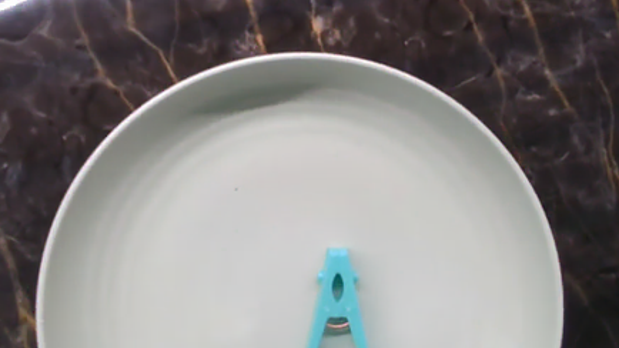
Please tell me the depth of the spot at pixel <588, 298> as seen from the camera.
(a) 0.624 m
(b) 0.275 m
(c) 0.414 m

(b)

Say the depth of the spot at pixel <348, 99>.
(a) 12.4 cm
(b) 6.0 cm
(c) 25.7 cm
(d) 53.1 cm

(c)

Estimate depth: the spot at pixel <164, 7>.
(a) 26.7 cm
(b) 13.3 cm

(a)

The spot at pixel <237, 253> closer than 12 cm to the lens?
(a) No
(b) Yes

(a)

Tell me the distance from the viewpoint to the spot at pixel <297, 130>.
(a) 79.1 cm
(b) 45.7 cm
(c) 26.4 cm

(c)

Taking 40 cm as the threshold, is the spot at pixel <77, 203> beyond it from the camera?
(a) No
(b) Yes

(a)

